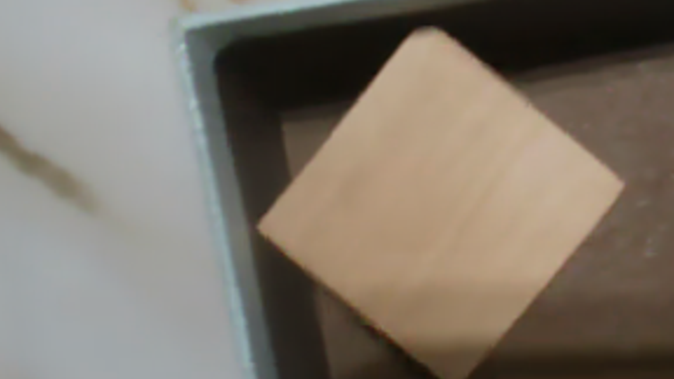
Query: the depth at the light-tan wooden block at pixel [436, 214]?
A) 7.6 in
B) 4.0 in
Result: A
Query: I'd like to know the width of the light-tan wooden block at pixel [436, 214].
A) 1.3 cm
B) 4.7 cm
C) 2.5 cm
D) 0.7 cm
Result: B
